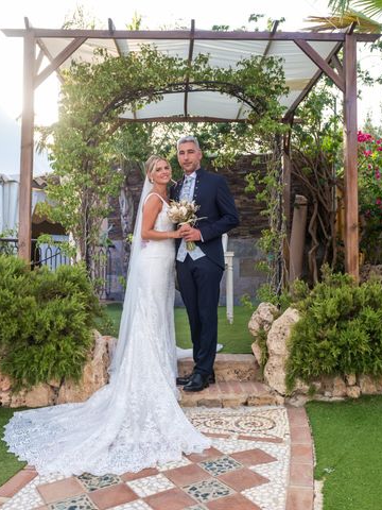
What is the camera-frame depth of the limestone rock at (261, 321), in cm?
462.5
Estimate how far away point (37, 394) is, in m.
4.07
